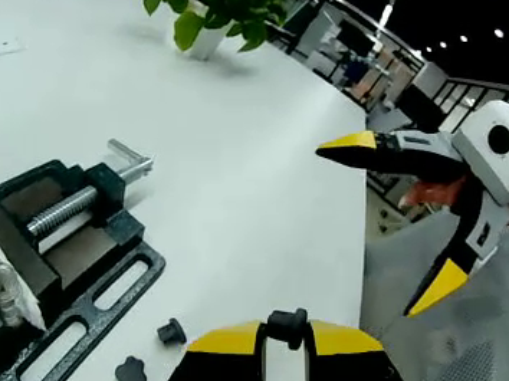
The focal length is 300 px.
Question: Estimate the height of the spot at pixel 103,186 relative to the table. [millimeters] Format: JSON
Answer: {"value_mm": 42}

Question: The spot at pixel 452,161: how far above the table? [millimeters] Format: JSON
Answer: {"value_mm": 178}

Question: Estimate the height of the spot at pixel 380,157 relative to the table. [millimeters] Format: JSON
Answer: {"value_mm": 143}

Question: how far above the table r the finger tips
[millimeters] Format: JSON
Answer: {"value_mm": 94}

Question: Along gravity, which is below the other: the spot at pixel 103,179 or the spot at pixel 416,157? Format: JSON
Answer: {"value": "spot at pixel 103,179"}

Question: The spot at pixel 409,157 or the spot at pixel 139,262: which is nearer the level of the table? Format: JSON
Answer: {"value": "spot at pixel 139,262"}

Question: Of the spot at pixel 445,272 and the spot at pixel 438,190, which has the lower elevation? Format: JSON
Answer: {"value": "spot at pixel 445,272"}

